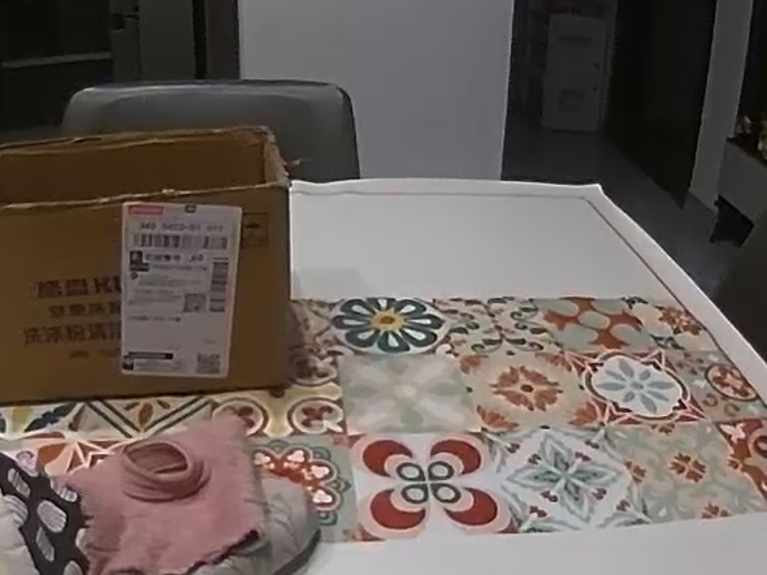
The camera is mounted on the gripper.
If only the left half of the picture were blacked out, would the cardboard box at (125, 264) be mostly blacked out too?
Yes
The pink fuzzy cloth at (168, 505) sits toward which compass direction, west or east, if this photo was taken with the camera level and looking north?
West
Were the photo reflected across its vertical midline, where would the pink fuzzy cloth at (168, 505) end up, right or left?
Right
